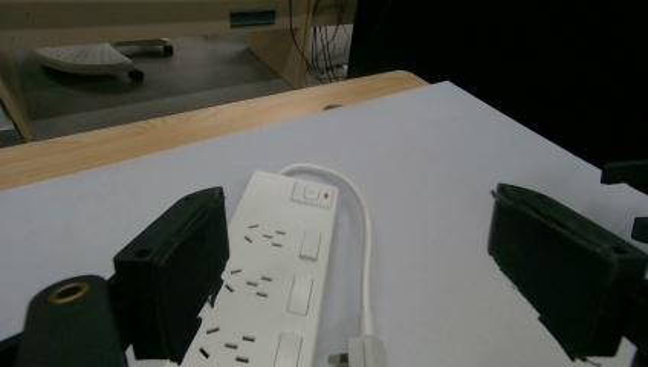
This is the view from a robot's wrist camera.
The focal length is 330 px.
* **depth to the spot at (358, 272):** 28.8cm.
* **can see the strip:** Yes.
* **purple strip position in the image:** Purple strip not visible.
